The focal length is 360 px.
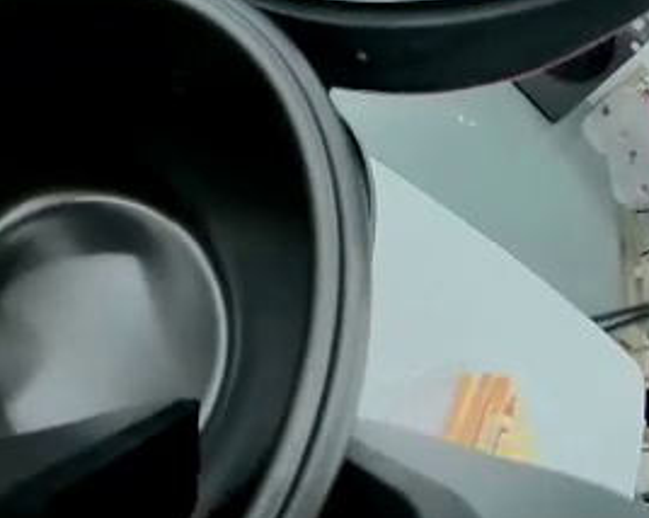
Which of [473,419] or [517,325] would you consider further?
[517,325]

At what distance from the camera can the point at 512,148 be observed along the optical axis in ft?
5.906

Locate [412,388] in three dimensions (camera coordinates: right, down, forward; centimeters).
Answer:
(8.4, 12.0, 33.7)

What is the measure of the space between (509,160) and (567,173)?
18.50 inches

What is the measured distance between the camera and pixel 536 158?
1848mm

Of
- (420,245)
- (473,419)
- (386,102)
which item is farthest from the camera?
(386,102)

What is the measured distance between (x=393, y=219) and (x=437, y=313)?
0.107 metres

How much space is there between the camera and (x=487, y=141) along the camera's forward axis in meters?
1.751

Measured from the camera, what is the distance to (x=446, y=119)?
170.1 cm

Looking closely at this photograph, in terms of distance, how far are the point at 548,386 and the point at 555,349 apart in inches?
1.79

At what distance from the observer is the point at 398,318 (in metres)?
0.355

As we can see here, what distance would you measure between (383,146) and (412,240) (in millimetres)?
1218

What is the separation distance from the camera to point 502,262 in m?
0.425

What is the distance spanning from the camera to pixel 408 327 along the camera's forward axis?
355 millimetres

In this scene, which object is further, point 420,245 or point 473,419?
point 420,245

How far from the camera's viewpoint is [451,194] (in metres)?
1.548

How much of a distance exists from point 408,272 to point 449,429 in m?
0.154

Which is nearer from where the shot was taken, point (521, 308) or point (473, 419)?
point (473, 419)

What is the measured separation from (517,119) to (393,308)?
202.4 cm

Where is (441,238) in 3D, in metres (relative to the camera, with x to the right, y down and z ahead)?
(0.130, -0.022, 0.405)

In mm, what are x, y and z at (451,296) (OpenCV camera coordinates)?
(133, 39, 384)

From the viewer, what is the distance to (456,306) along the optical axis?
0.382 metres

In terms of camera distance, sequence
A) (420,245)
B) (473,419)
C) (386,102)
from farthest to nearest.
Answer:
(386,102)
(420,245)
(473,419)
